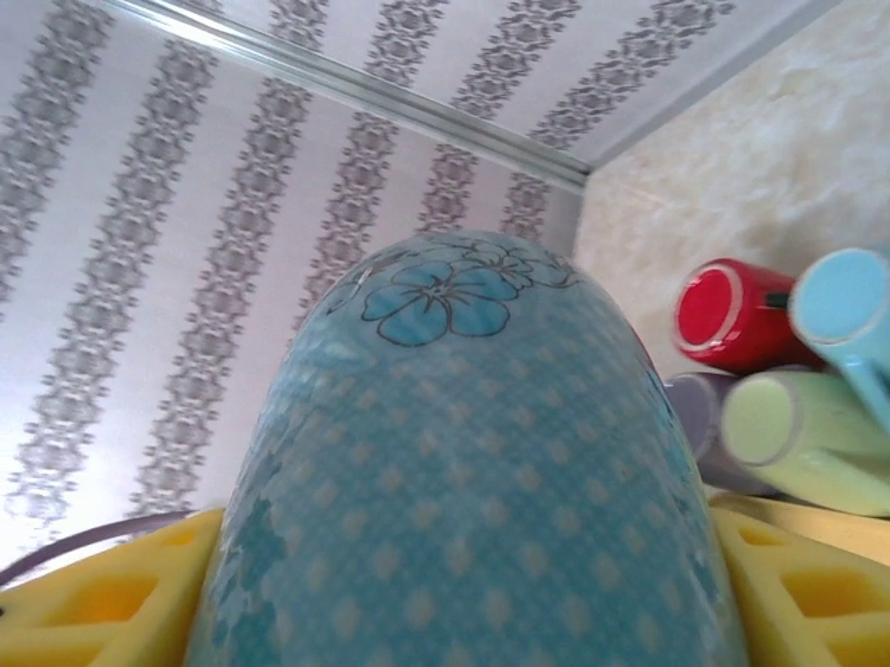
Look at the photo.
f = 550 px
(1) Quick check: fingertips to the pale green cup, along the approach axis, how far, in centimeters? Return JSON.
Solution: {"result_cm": 17.6}
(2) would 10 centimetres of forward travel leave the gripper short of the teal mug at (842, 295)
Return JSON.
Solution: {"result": true}
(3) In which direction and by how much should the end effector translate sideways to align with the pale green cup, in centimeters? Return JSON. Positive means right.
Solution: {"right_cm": 19.4}
